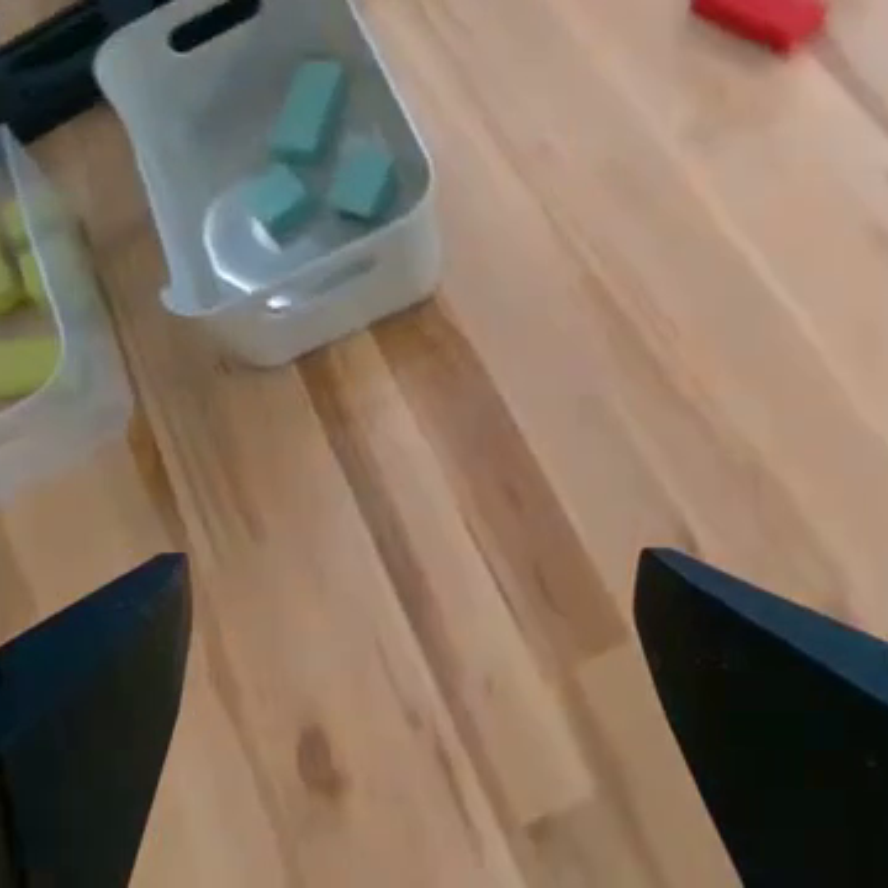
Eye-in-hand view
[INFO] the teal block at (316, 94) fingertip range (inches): 17
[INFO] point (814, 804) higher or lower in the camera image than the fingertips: lower
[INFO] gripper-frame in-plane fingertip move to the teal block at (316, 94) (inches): 1 to the left; 3 up
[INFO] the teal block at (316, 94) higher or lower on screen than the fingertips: higher
